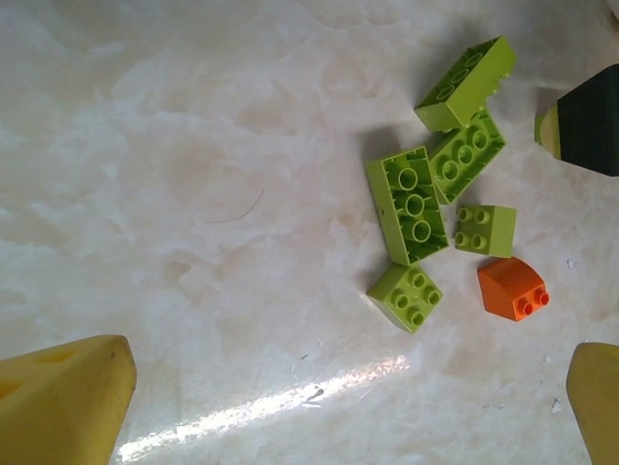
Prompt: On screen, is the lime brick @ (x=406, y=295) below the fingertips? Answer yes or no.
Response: no

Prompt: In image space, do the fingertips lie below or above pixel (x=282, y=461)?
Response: above

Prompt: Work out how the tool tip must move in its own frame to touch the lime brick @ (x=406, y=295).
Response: right: 3.2 centimetres, down: 8.8 centimetres, forward: 13.5 centimetres

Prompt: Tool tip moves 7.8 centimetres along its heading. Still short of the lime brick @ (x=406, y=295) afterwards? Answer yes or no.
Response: yes

